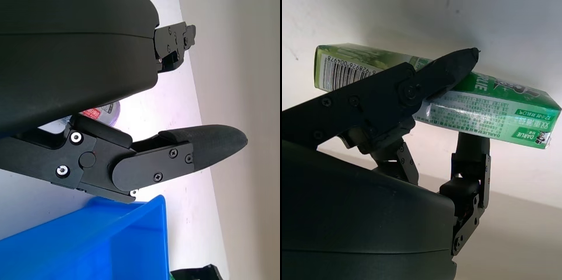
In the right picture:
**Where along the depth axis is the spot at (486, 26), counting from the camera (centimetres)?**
about 13.9cm

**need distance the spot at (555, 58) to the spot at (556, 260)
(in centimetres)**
about 69.4cm

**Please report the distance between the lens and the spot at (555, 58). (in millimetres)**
about 149mm

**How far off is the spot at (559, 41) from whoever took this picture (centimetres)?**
about 13.7cm

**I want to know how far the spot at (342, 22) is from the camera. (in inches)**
about 6.4in

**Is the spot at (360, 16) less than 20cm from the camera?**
yes

